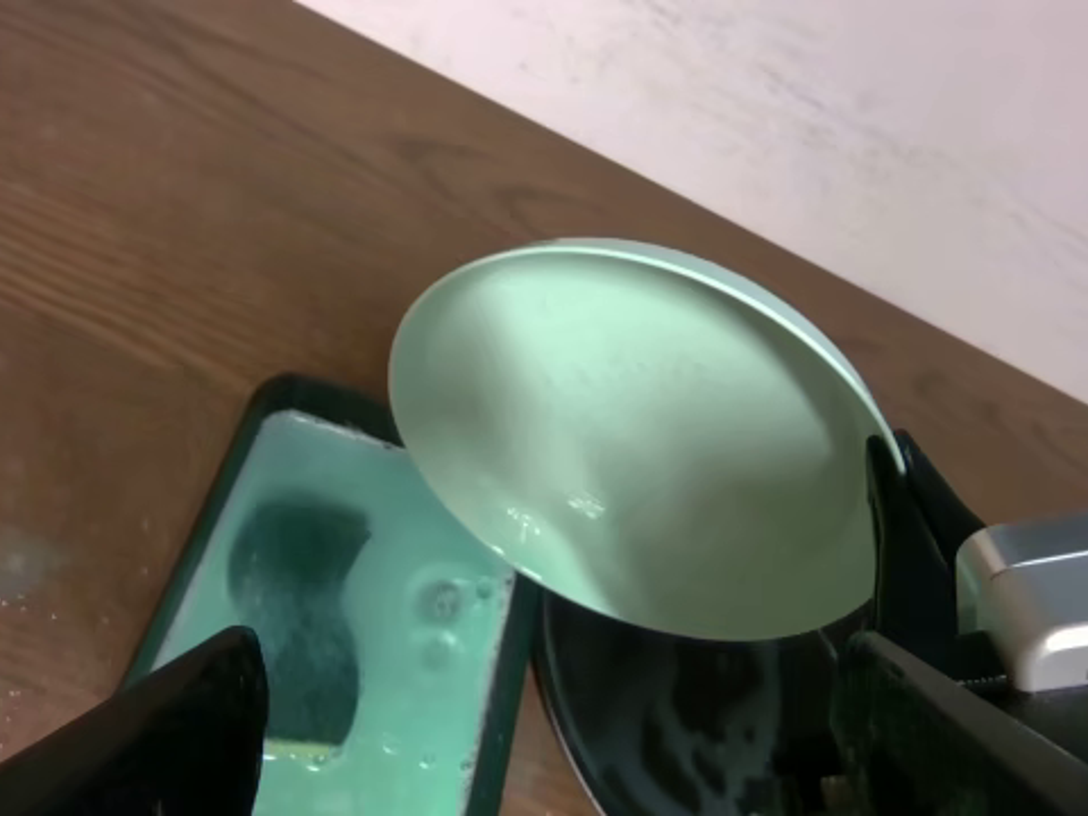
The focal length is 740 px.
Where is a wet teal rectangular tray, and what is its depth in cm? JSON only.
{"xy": [332, 558], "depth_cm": 41.2}
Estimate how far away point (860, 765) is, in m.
0.09
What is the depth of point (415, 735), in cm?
39.1
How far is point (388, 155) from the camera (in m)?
0.56
